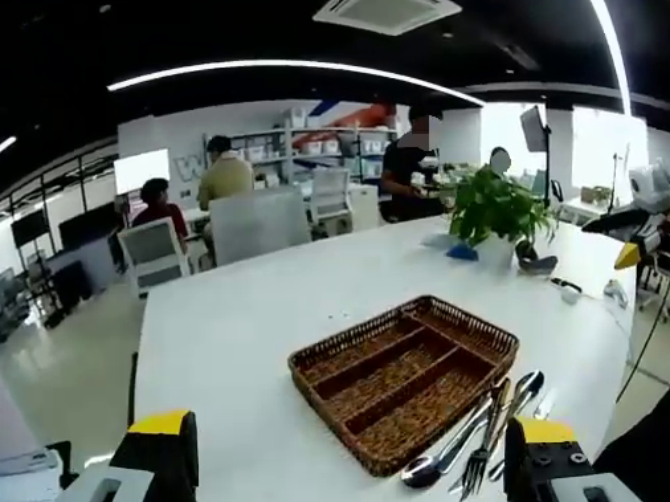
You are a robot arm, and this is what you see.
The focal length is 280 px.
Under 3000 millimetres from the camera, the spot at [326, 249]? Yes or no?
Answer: Yes
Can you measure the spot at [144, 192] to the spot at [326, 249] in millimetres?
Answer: 1529 millimetres
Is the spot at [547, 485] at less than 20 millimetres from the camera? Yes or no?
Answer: No
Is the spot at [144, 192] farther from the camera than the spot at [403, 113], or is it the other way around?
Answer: The spot at [403, 113]
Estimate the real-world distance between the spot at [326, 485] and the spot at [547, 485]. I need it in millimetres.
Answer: 326 millimetres
